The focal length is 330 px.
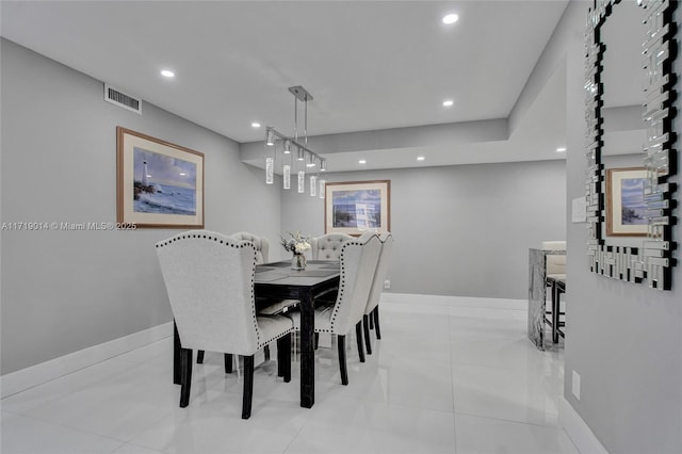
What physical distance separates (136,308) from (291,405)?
2.03 meters

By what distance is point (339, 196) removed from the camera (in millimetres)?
5602

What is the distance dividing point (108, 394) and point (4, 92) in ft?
7.28

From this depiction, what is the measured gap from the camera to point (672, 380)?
41.0 inches

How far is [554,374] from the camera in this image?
2615 millimetres

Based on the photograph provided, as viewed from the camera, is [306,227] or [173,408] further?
[306,227]

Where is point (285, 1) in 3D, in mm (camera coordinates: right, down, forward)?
(-319, -1287, 1865)

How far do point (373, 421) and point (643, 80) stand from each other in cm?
206

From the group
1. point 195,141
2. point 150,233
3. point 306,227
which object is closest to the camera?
point 150,233

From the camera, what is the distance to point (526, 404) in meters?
2.14

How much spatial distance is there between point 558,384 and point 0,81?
451 centimetres

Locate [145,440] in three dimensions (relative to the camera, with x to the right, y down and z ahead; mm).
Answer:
(-1059, 1157, 1770)

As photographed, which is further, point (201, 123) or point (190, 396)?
point (201, 123)

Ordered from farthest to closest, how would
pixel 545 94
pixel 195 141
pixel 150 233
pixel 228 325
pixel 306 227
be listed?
pixel 306 227 > pixel 195 141 > pixel 150 233 > pixel 545 94 > pixel 228 325

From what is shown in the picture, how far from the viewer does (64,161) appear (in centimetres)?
261

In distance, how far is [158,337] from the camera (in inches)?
135

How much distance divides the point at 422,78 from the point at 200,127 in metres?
2.74

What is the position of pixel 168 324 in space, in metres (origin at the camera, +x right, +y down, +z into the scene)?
(-1.88, 1.07, 3.58)

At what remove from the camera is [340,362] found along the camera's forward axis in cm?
243

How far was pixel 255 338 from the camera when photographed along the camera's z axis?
6.59 ft

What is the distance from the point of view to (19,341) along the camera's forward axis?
91.4 inches

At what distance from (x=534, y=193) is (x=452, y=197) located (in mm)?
1119

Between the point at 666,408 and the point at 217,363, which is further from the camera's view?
the point at 217,363
